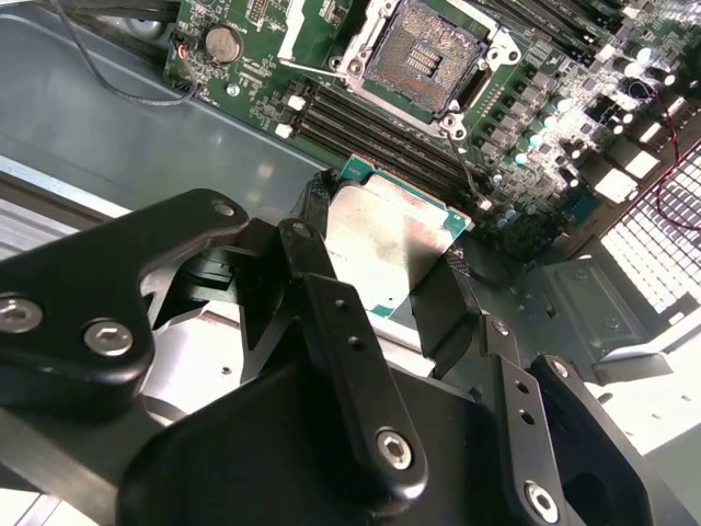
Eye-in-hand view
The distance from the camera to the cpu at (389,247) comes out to 145mm.
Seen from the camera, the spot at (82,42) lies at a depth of 267mm.
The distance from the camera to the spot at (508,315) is 281mm.
